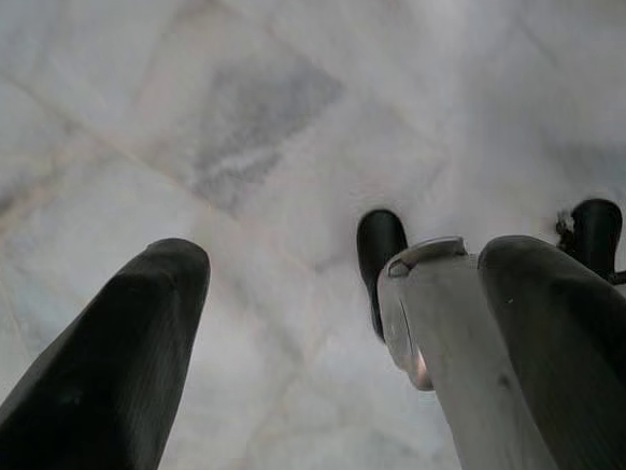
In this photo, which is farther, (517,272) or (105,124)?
(105,124)

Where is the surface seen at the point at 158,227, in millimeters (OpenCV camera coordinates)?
(-224, -11, 642)

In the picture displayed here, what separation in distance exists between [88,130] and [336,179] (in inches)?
14.27

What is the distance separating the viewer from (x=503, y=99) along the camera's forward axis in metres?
0.594

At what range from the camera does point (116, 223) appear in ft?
2.117

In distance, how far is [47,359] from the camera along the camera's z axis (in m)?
0.063

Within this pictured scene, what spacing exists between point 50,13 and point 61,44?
0.045 meters

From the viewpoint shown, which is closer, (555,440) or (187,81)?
(555,440)

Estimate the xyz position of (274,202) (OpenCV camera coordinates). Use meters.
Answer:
(-0.054, -0.046, 0.627)

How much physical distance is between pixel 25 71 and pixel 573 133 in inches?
30.54

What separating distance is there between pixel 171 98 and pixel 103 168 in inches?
5.60

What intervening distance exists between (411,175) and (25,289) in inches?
23.57

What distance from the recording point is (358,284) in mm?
632

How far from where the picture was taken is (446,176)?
2.000ft

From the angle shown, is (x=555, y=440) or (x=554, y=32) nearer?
(x=555, y=440)

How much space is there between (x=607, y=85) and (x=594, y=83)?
0.018 meters

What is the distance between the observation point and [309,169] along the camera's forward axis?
2.032 feet

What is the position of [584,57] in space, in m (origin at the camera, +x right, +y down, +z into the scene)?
(0.367, -0.240, 0.583)

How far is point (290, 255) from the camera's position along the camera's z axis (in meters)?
0.634

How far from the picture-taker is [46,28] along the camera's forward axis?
24.46 inches

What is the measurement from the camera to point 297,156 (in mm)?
619
